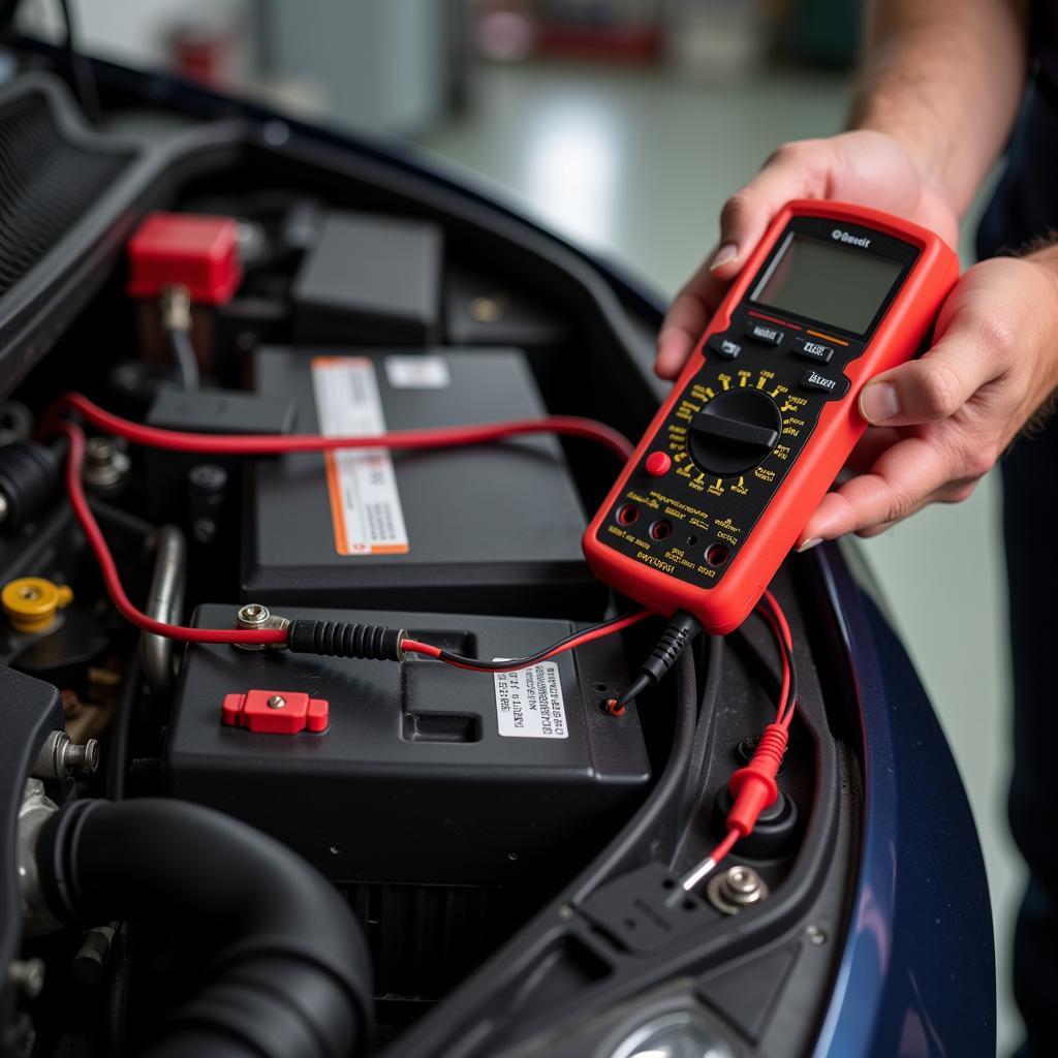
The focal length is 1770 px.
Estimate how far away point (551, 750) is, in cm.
69.1
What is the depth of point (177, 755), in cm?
67.3
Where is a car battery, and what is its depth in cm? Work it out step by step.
Location: (417, 775)
Endpoints: (173, 733), (633, 808)
Size in pixels = sqrt((633 - 173)^2 + (808 - 733)^2) = 466 px
True size ≈ 18.3 cm
Depth = focal length * true size / size in pixels = 1770 * 18.3 / 466 = 69.5 cm
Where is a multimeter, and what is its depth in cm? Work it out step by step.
Location: (767, 410)
Endpoints: (644, 601), (894, 217)
Size in pixels = sqrt((894 - 644)^2 + (601 - 217)^2) = 458 px
True size ≈ 20.2 cm
Depth = focal length * true size / size in pixels = 1770 * 20.2 / 458 = 78.1 cm
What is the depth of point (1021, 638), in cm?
113.0
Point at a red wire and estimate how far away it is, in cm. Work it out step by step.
Location: (328, 444)
Endpoints: (44, 428), (628, 444)
Size in pixels = sqrt((628 - 44)^2 + (444 - 428)^2) = 584 px
True size ≈ 28.7 cm
Depth = focal length * true size / size in pixels = 1770 * 28.7 / 584 = 87.0 cm
